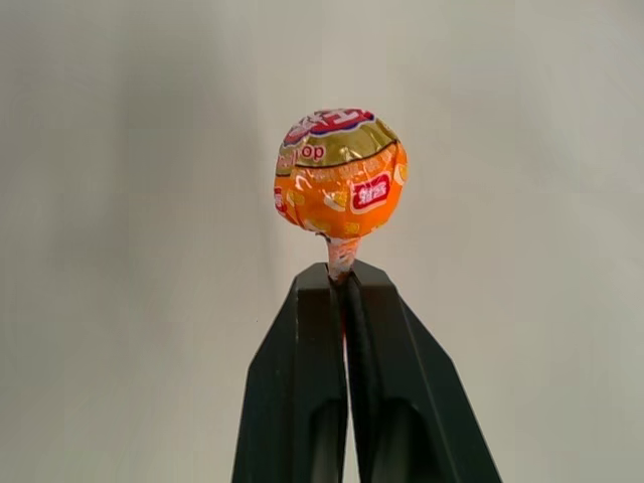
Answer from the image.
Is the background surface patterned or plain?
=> It is plain and pale, with only soft shading.
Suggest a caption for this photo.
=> A robot gripper holds a brightly wrapped lollipop against a pale background.
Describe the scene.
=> A wrapped lollipop with an orange and gold wrapper is held upright between two black gripper jaws. The jaws come in from the bottom of the view. Behind them is a plain, pale surface with soft shading.
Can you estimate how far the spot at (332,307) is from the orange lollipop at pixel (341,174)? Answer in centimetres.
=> 2.6 centimeters
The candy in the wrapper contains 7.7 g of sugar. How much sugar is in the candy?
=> The candy contains 7.7 g of sugar.
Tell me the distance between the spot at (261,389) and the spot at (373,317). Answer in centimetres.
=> 2.3 centimeters
